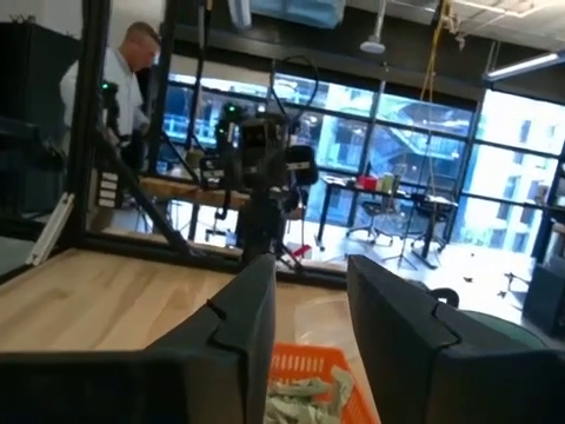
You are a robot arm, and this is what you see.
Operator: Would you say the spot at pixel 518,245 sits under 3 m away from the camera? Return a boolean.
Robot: False
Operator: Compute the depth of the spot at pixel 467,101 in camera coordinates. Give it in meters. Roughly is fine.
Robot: 4.5
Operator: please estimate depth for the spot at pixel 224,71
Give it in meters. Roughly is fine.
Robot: 4.4
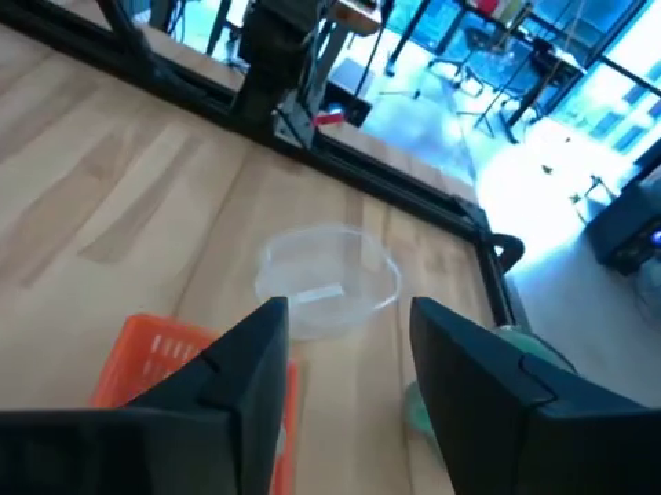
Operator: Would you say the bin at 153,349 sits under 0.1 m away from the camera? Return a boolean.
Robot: False
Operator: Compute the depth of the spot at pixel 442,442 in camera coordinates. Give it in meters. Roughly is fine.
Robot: 0.1
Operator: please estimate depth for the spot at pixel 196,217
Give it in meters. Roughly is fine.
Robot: 0.4
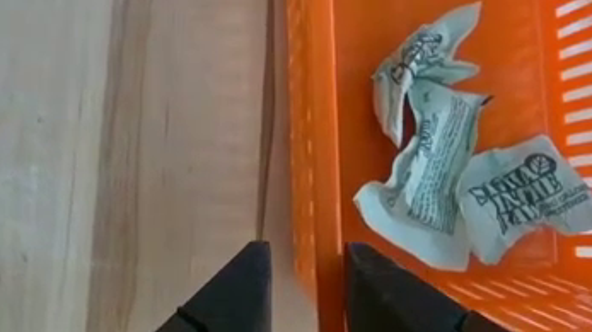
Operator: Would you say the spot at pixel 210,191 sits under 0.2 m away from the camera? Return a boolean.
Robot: True
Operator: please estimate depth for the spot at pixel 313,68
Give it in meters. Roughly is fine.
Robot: 0.1
